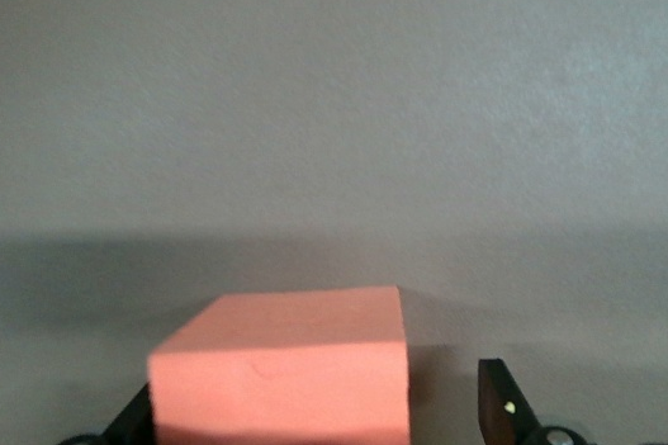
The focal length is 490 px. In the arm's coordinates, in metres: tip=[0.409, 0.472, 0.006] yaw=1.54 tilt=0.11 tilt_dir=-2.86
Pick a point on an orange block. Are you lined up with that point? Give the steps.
Orange block: pixel (279, 392)
Spot straight below the gripper: (335, 366)
Gap right in the picture ≈ -0.008 m
Gap up in the picture ≈ 0.014 m (measured parallel to the ground, though from here the point appears below the landing spot)
Picture right, in the arm's axes = (cos(yaw), sin(yaw)) = (cos(1.54), sin(1.54)) = (0.031, 1.000)
Picture up, in the arm's axes = (-sin(yaw), cos(yaw)) = (-1.000, 0.031)
Move = gap right × picture right + gap up × picture up = -0.008 × (0.031, 1.000) + 0.014 × (-1.000, 0.031) = (-0.014, -0.008) m
Goal = tip + move = (0.409, 0.472) + (-0.014, -0.008) = (0.395, 0.464) m
Length of the move = √((-0.014)² + (-0.008)²) = 0.016 m
Lined up (within 0.02 m)? 0.016 < 0.02, so yes
